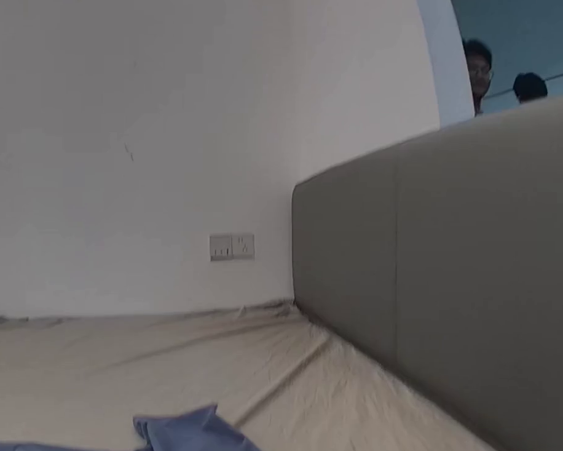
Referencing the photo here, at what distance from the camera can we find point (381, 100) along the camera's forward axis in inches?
34.33

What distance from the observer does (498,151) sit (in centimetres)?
45.1

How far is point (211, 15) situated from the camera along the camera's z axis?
1397 mm

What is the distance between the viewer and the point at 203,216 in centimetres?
135.3

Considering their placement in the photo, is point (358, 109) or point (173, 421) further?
point (358, 109)

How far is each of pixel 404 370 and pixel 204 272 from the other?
0.903 meters

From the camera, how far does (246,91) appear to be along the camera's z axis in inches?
55.90

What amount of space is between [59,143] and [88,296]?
2.086 ft

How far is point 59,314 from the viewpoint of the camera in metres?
1.171

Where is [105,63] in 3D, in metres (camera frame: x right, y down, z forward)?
(-0.684, -0.719, 1.262)

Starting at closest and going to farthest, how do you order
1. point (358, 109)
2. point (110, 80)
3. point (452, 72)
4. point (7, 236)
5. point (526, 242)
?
point (526, 242)
point (452, 72)
point (358, 109)
point (7, 236)
point (110, 80)

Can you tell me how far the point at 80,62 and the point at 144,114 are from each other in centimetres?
38.6

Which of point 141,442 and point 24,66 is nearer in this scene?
point 141,442

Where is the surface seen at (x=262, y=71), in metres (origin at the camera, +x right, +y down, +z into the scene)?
(-0.059, -0.667, 1.444)

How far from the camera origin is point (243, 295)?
4.557ft

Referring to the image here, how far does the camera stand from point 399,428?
1.574 ft

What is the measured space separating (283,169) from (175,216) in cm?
47.8

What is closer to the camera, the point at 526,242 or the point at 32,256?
the point at 526,242

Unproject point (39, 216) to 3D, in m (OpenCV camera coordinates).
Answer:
(-0.940, -0.082, 1.162)

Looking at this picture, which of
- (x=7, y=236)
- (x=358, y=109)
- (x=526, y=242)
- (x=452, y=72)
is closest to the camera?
(x=526, y=242)

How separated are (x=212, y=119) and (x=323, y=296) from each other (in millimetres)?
820

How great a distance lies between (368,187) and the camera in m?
0.822

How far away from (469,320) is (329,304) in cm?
57.9
